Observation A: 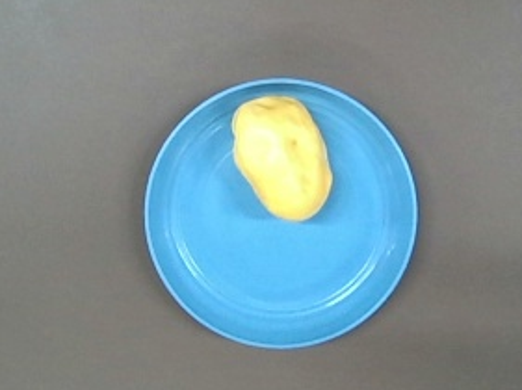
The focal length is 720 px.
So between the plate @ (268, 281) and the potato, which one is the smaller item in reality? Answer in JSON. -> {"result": "potato"}
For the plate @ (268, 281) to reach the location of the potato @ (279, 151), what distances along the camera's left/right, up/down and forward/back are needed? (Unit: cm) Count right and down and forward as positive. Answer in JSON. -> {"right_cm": 1, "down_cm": -10, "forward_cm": -6}
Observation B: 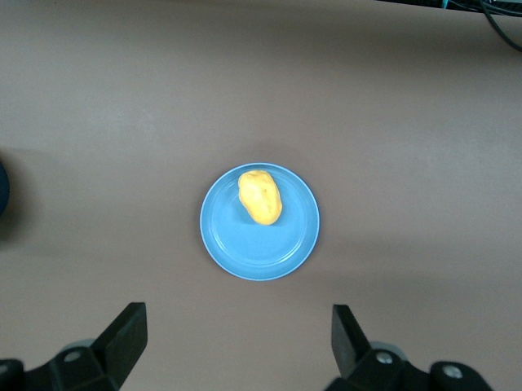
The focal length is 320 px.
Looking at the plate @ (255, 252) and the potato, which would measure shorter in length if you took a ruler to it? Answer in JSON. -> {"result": "potato"}
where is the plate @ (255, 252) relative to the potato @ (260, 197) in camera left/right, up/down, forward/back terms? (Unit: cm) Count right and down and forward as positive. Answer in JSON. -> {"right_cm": -1, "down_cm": 9, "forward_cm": 5}
